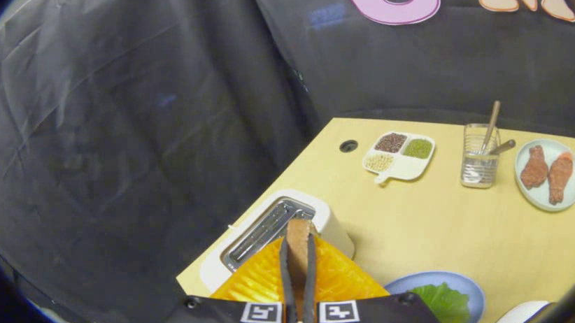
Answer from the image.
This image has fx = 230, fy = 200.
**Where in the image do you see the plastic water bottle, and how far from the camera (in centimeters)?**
I'd need a view that shows the plastic water bottle, and this one doesn't.

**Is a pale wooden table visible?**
Yes

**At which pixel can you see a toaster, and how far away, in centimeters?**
(275, 225), 31.6 centimetres

